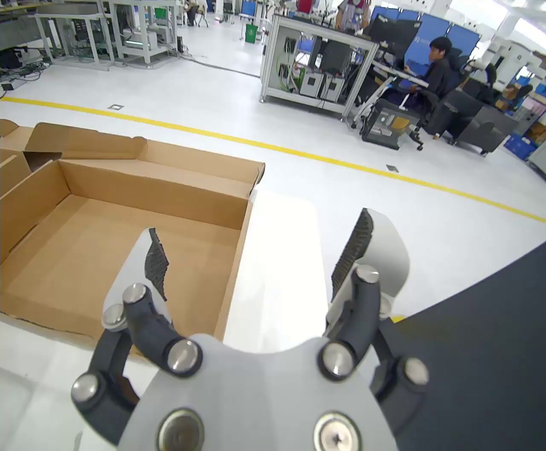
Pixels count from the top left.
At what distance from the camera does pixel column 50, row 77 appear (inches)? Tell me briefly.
Relative to the camera, pixel column 50, row 77 sits at a depth of 95.3 in.
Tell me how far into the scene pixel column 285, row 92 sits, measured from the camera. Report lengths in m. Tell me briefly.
The range from the camera to pixel column 285, row 92 is 2.828 m.
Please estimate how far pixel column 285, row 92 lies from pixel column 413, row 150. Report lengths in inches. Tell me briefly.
The 3D distance between pixel column 285, row 92 and pixel column 413, row 150 comes to 81.3 in.
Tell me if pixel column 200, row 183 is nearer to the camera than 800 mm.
Yep
